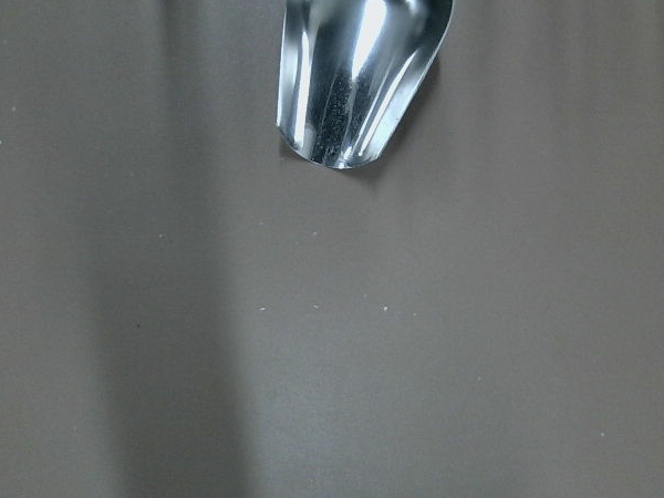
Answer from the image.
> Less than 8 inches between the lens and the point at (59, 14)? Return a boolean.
false
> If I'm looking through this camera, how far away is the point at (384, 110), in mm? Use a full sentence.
Looking through the camera, the point at (384, 110) is about 317 millimetres away.
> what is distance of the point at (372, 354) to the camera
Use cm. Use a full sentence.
The point at (372, 354) has a depth from the camera of 34.8 centimetres.
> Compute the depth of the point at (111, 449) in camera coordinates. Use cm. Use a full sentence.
From the viewpoint of this photo, the point at (111, 449) is 34.3 centimetres away.
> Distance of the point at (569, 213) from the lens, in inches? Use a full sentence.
The distance from the camera to the point at (569, 213) is 13.7 inches.
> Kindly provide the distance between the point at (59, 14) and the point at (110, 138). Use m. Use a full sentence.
Measured in 3D, the distance from the point at (59, 14) to the point at (110, 138) is 0.084 metres.
